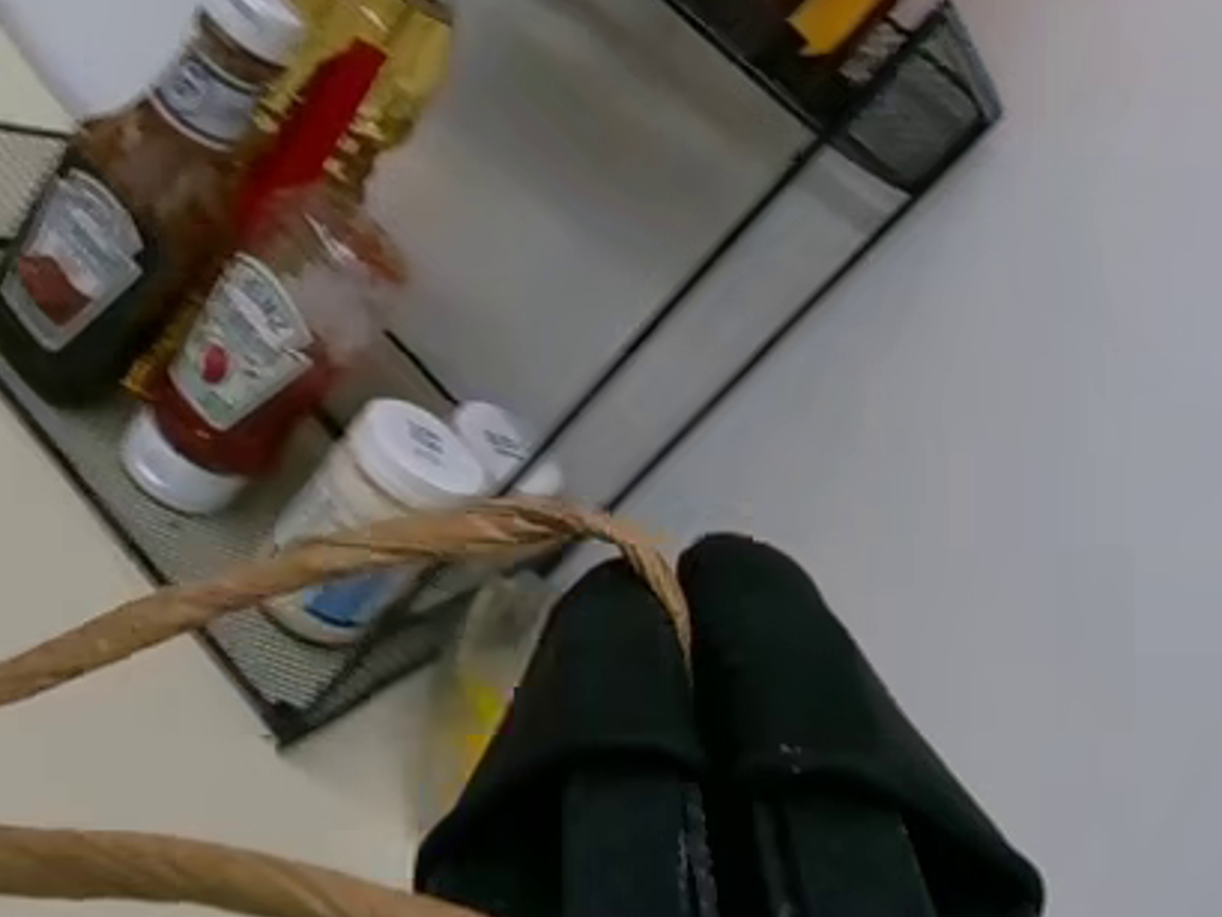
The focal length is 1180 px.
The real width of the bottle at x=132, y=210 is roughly 7.5cm.
